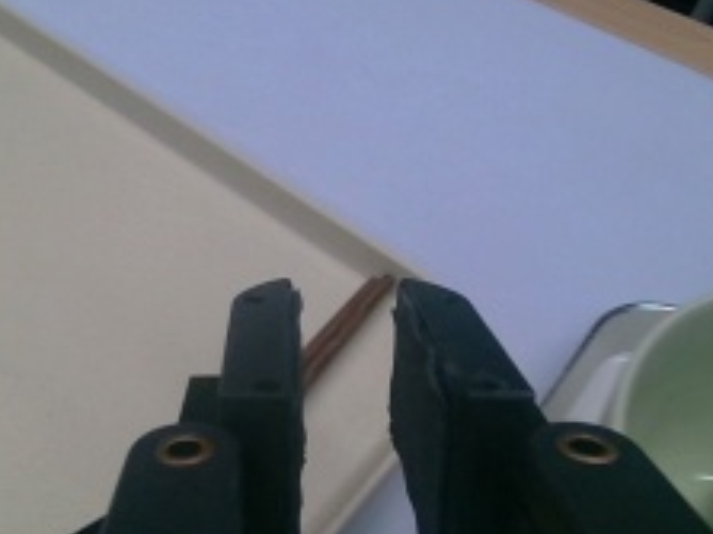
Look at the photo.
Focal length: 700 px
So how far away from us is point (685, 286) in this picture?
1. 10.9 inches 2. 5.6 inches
1
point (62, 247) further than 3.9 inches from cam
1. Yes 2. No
1
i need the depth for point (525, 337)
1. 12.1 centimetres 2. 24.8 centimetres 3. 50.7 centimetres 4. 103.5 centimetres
2
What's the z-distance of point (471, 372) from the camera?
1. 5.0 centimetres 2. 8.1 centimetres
2
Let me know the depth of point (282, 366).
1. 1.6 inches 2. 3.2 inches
2
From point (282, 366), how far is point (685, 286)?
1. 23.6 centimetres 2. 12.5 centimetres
1
